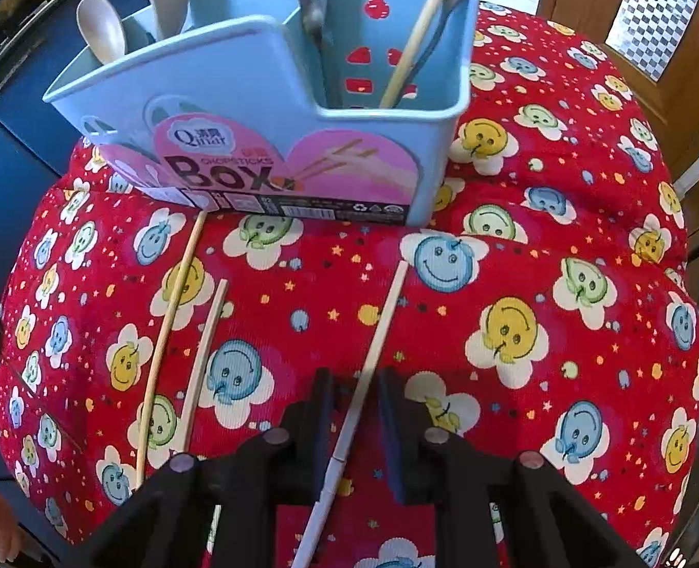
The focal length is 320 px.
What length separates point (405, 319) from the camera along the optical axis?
12.9 cm

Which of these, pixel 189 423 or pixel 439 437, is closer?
pixel 439 437

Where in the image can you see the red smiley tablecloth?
[531, 274]

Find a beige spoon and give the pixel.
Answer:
(99,35)

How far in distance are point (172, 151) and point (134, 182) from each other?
6.5 centimetres

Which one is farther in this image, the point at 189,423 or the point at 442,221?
the point at 442,221

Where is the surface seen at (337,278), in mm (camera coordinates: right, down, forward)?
(-5, -2, 139)

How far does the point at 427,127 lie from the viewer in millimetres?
87

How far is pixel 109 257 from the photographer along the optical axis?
16.3 centimetres

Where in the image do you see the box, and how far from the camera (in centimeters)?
[229,93], 7.9 centimeters

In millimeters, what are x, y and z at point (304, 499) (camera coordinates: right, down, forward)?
(-11, 51, 62)

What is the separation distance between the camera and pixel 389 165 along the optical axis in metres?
0.11

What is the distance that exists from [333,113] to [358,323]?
83 millimetres

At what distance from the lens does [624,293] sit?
117mm

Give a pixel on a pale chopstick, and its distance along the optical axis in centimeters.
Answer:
[378, 330], 12.7 centimeters

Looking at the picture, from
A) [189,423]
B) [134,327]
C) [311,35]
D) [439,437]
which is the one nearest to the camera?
[439,437]

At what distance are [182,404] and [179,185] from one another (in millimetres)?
110

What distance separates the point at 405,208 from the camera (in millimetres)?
135

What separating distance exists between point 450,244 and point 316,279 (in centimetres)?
6.2

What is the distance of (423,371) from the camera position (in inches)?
4.76

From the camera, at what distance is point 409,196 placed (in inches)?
4.94
